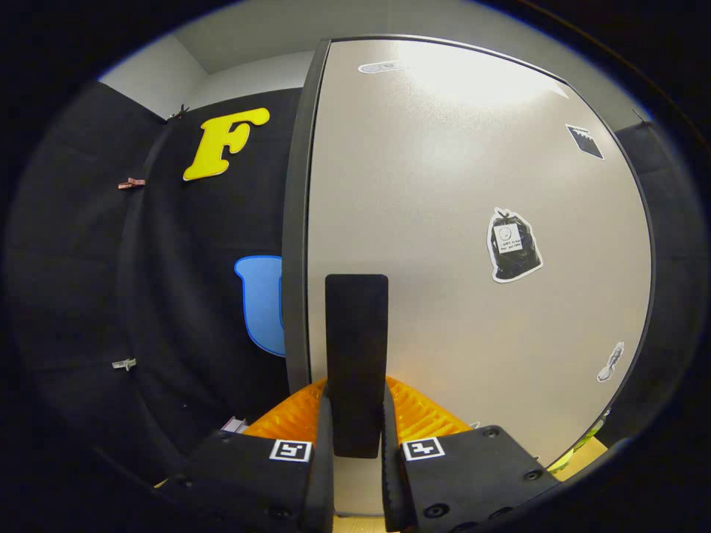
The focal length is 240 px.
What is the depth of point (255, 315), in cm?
54.3
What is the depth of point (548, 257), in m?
0.137
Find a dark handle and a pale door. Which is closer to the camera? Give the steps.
Dark handle: at (357, 354), depth ≈ 11.1 cm
Pale door: at (470, 245), depth ≈ 14.0 cm
Depths: 11.1 < 14.0
Closer: dark handle
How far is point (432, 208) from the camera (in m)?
0.142
